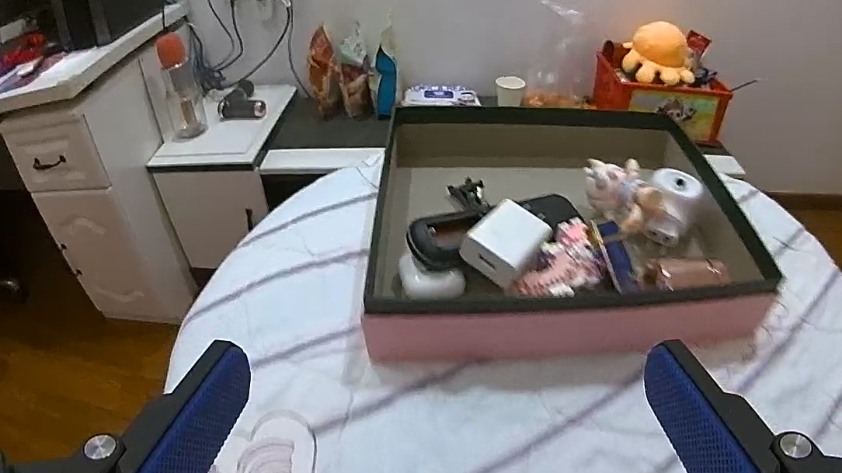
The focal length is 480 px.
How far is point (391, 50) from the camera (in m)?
1.15
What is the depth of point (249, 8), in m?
1.13
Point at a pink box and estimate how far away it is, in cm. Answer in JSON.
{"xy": [572, 328], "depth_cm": 27.5}
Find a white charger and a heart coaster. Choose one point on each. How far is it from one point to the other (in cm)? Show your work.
White charger: at (500, 242), depth: about 30.1 cm
Heart coaster: at (271, 463), depth: about 22.8 cm
Gap across the image: about 17.9 cm
Depth gap = 30.1 - 22.8 = 7.3 cm
Distance = sqrt(gap across the image^2 + depth gap^2) = sqrt(17.9^2 + 7.3^2) = 19.3 cm
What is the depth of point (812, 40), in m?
1.14
